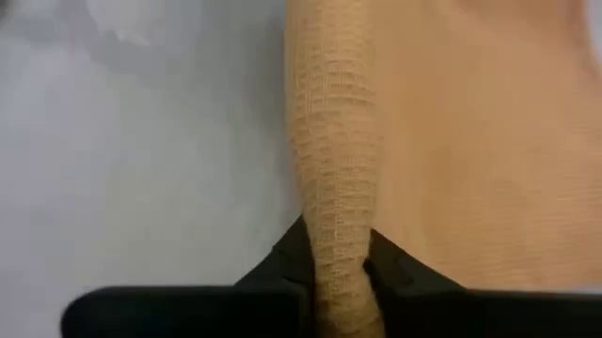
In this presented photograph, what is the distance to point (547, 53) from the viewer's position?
0.20 m

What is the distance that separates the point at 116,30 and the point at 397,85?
184 mm

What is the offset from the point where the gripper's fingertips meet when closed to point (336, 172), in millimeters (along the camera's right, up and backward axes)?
(-2, 18, 30)

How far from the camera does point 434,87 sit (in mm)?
180

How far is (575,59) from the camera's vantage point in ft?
0.66

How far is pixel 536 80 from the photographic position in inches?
7.48

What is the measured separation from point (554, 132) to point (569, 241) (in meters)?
0.06

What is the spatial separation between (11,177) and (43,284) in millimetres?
61

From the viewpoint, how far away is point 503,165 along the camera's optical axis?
16.5cm

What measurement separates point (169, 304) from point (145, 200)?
5.44 inches

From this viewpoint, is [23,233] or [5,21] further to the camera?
[5,21]

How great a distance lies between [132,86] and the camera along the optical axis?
0.18 meters

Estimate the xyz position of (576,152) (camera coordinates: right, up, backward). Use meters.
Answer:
(0.155, 0.010, -0.171)

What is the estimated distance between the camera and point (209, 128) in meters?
0.18

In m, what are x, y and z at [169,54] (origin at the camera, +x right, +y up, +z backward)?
(-0.085, 0.074, -0.194)

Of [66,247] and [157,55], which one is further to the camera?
[157,55]

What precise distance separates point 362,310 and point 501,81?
7.19 inches

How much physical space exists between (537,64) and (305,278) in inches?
8.73

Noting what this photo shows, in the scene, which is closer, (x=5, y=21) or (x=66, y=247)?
(x=66, y=247)

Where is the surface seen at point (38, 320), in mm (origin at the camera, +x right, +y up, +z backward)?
(-115, -65, -131)

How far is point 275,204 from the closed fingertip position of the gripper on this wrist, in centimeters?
5.6

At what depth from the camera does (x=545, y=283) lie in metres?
0.15

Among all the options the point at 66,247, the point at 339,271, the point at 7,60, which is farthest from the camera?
the point at 7,60

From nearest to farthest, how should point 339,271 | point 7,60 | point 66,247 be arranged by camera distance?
point 339,271 → point 66,247 → point 7,60

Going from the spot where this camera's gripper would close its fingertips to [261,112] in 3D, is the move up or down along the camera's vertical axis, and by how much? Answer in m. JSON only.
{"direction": "up", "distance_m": 0.053}

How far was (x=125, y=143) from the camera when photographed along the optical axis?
0.17 meters

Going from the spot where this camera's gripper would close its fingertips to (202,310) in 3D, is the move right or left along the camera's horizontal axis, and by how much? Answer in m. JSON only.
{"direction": "left", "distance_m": 0.022}
